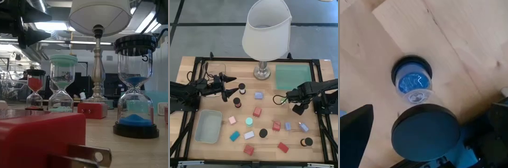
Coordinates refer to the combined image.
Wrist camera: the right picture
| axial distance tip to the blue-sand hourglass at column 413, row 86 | 6.0cm |
